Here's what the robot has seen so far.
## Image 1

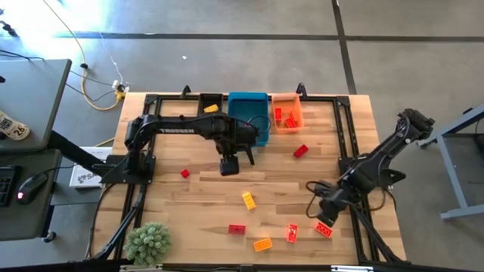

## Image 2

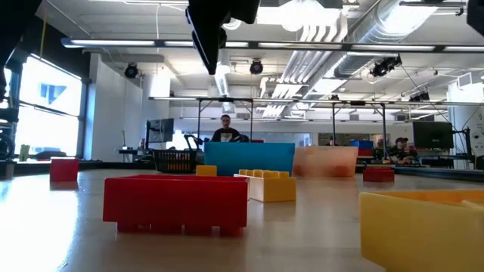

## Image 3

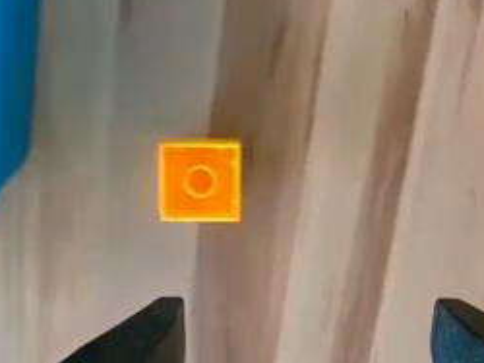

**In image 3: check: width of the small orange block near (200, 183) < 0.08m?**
yes

